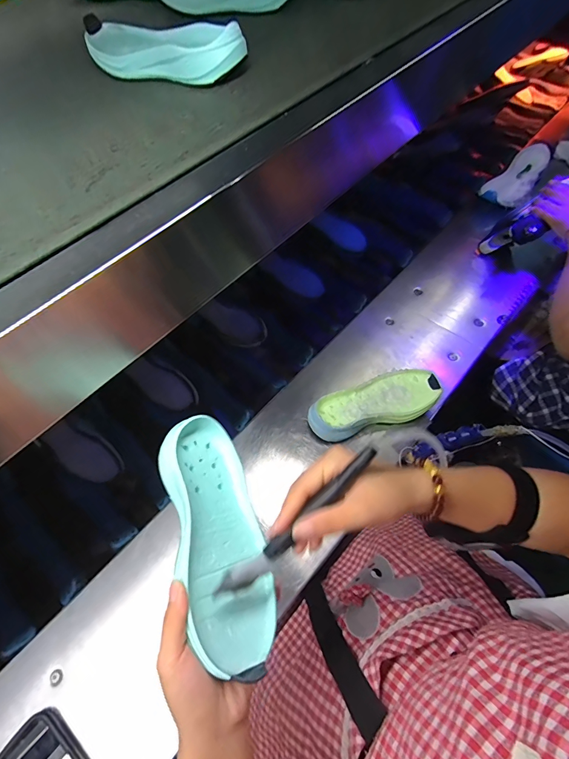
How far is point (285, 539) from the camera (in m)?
0.275
